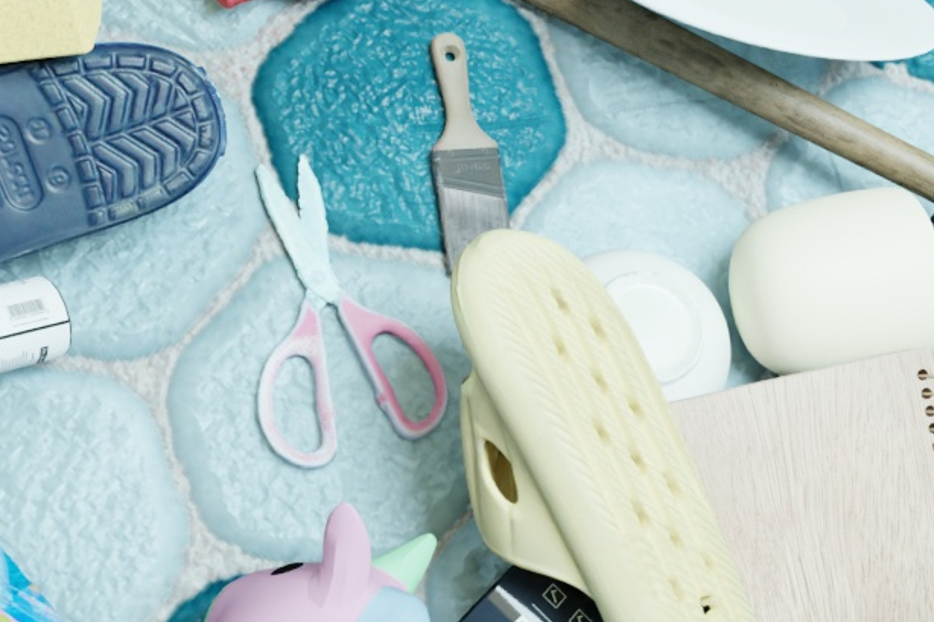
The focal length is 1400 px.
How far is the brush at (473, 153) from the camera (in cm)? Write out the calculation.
Opposite edges: (442, 33), (471, 241)
Actual size parallel to the image plane ≈ 11.6 cm
Size in the image = sqrt((471 - 442)^2 + (241 - 33)^2) = 210 px
Depth = focal length * actual size / size in the image = 1400 * 11.6 / 210 = 77.3 cm
